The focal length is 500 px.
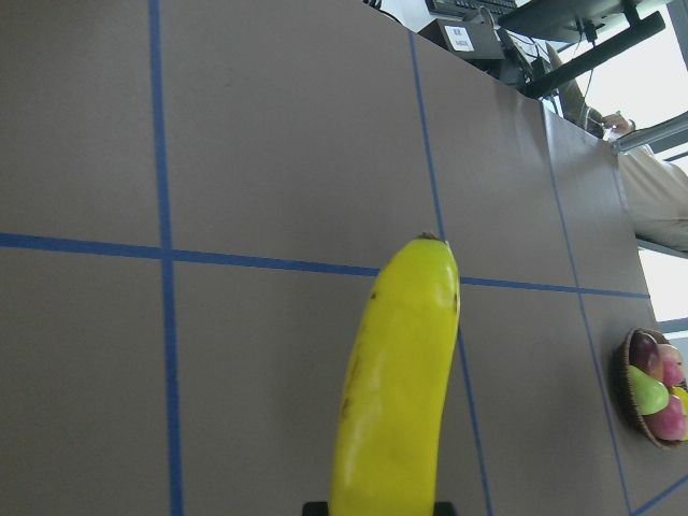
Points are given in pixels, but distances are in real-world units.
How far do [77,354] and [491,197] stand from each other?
0.649 m

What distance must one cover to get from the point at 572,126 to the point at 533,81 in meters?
0.139

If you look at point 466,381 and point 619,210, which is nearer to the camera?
point 466,381

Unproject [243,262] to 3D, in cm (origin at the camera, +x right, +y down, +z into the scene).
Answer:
(-9.5, 0.3, 47.1)

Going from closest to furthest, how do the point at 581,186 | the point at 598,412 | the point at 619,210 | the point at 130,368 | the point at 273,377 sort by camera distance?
the point at 130,368
the point at 273,377
the point at 598,412
the point at 581,186
the point at 619,210

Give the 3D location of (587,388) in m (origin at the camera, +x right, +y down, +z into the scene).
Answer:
(0.424, 0.224, 0.868)

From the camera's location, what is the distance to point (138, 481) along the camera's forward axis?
0.366m

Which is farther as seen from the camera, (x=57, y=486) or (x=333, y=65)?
(x=333, y=65)

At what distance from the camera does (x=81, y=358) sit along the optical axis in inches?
14.22

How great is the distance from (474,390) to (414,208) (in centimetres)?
25.4

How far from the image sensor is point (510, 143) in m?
0.907

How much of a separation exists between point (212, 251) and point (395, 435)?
0.327 metres

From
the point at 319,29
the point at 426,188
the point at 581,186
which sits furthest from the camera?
the point at 581,186

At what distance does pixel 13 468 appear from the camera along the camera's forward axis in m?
0.319

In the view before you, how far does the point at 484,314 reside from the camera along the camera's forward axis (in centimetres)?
71.6

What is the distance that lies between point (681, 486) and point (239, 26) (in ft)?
3.938

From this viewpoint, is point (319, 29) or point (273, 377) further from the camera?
point (319, 29)

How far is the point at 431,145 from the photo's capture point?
0.735m

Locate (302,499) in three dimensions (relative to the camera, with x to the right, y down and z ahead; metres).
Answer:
(-0.037, 0.216, 0.451)

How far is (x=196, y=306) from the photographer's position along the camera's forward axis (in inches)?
16.89

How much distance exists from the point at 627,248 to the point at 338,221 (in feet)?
2.990

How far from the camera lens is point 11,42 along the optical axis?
0.382m

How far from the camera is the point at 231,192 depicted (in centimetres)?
48.2
